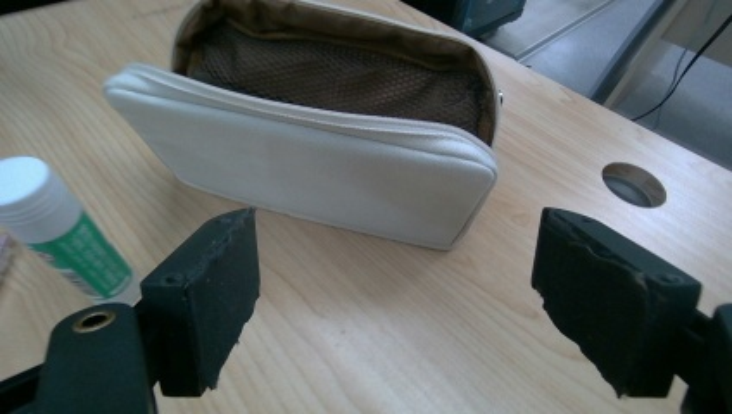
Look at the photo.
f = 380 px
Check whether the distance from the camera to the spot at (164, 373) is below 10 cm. Yep
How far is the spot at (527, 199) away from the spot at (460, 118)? 10 cm
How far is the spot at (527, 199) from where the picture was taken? 28 cm
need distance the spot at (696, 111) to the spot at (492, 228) 190 cm
